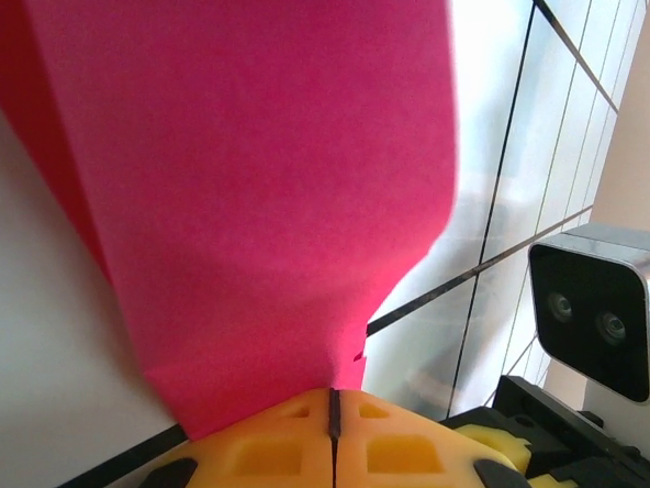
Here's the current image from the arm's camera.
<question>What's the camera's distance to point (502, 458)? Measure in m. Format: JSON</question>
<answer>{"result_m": 0.063}</answer>
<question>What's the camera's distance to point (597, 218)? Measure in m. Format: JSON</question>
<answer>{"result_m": 0.535}</answer>
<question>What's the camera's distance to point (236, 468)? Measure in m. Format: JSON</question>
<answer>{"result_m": 0.066}</answer>
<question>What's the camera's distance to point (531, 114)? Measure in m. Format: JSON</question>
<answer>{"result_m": 0.183}</answer>
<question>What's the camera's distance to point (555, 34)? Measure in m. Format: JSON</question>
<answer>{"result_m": 0.182}</answer>
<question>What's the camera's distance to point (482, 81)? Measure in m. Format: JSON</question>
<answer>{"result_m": 0.130}</answer>
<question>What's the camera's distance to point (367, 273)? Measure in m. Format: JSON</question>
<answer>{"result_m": 0.086}</answer>
